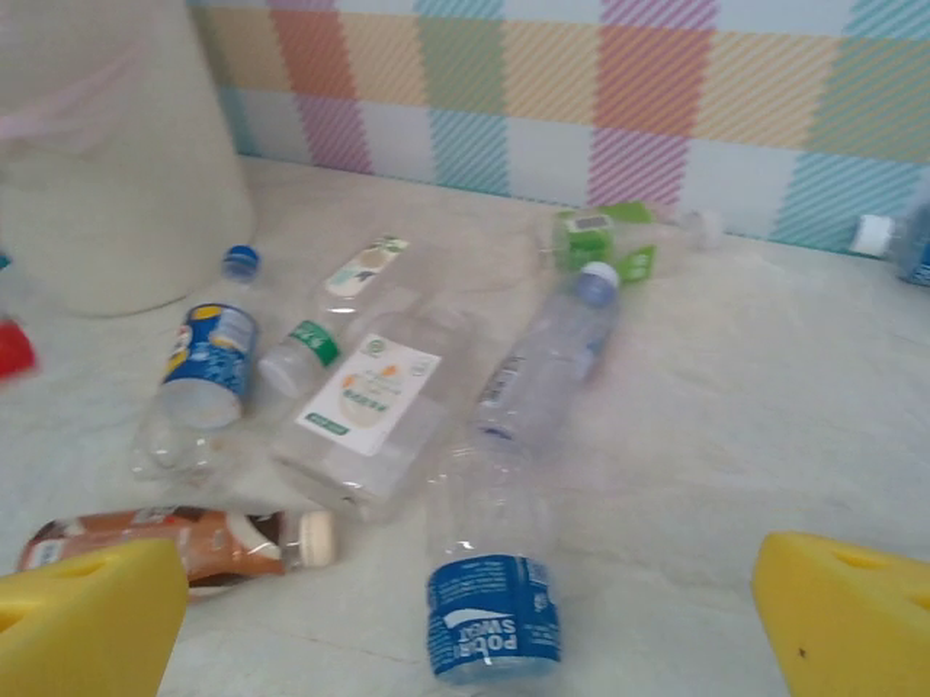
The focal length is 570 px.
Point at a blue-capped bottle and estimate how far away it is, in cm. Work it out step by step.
Position in the image: (201, 395)
Endpoints: (172, 353), (249, 383)
Size in pixels = √((249 − 172)² + (383 − 353)²) = 83 px
True size ≈ 5.7 cm
Depth = focal length × true size ÷ size in pixels = 570 × 5.7 ÷ 83 = 39.1 cm
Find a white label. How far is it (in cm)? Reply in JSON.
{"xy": [375, 385], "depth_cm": 37.8}
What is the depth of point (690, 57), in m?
0.456
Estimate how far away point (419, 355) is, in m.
0.392
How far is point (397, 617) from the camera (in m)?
0.325
